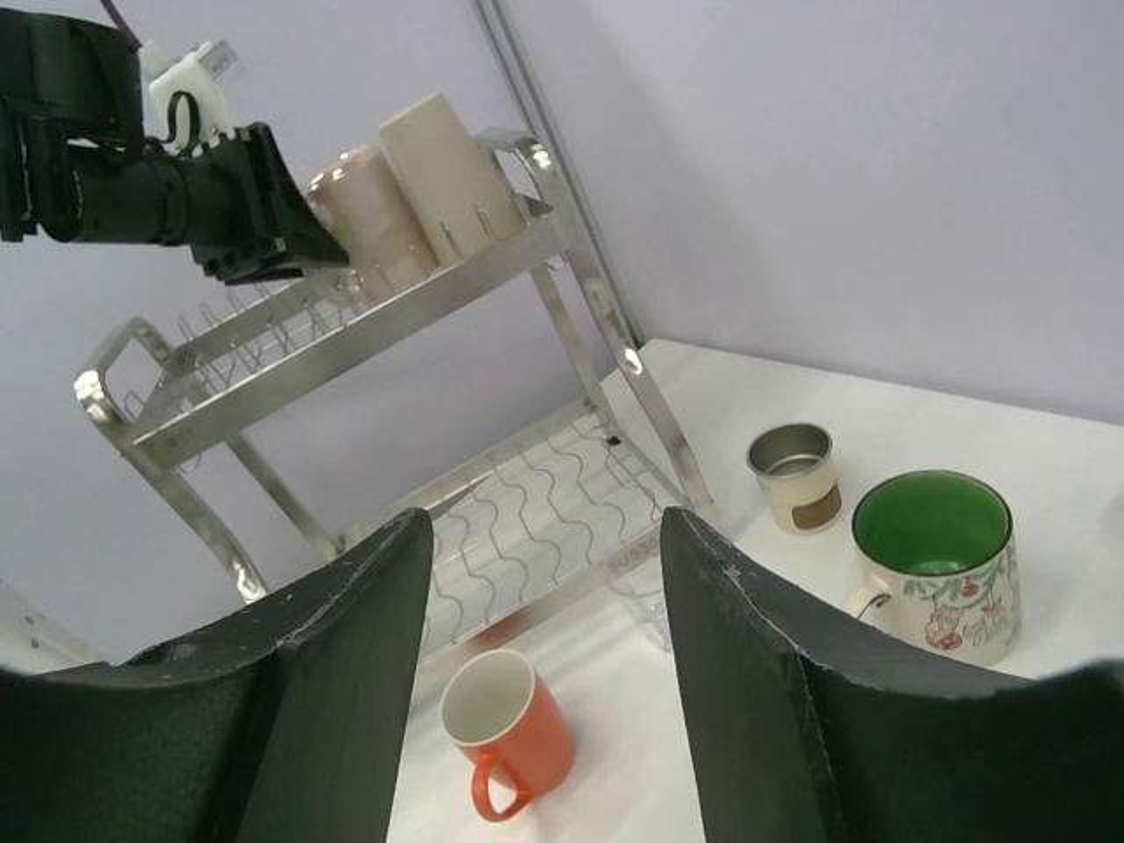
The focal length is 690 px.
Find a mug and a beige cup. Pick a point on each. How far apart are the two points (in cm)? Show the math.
Mug: pixel (529, 756), depth ≈ 51.5 cm
Beige cup: pixel (459, 192), depth ≈ 54.8 cm
Offset across the image ≈ 43.8 cm
Depth offset = 54.8 − 51.5 = 3.3 cm
Total distance = √(offset across the image² + depth offset²) = √(43.8² + 3.3²) = 43.9 cm
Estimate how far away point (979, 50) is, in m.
0.514
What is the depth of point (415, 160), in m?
0.544
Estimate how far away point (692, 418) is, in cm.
88.0
